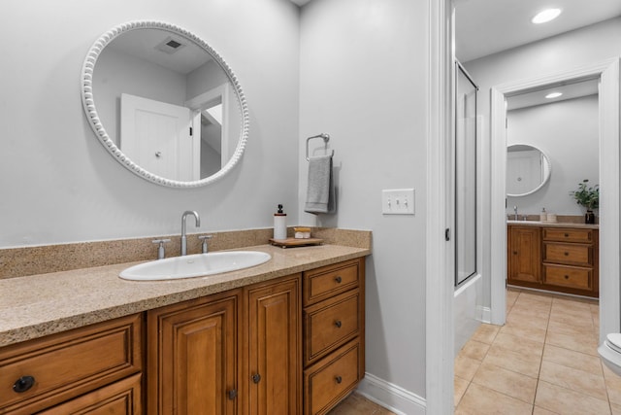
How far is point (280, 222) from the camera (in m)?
1.81
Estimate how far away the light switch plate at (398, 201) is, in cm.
156.2
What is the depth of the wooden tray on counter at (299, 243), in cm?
172.5
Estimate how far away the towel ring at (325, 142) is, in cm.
187.8
